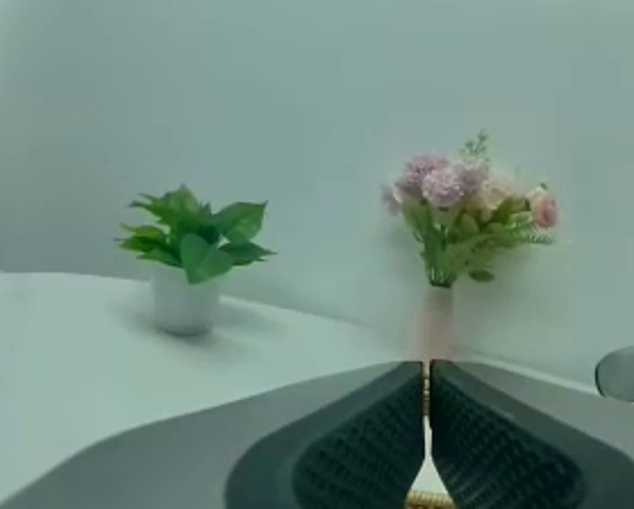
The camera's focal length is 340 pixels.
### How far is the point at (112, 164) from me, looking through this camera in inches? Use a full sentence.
The point at (112, 164) appears at a camera distance of 30.4 inches.

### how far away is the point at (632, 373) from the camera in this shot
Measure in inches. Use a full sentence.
From the look of it, the point at (632, 373) is 4.8 inches from the camera.

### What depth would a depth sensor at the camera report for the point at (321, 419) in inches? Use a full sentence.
The distance between the lens and the point at (321, 419) is 3.2 inches.

